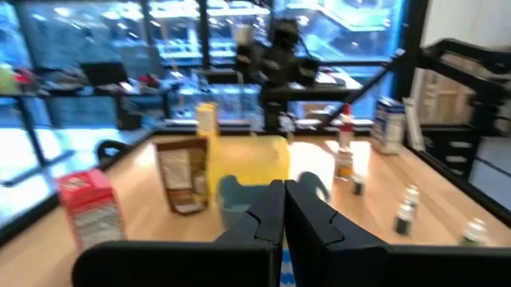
side-to-side offset of the small white-capped bottle near (474,235) from fingertips
Report lengths in inches. Round it. Use signs: + is right.
10
Starting from the current fingertip position, how should the arm move in the gripper frame to reach the red carton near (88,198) (inches)? Round it. Use signs: + is right and up and forward.
[-7, -3, 4]
gripper has to go left to reach the brown packet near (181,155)?
Yes
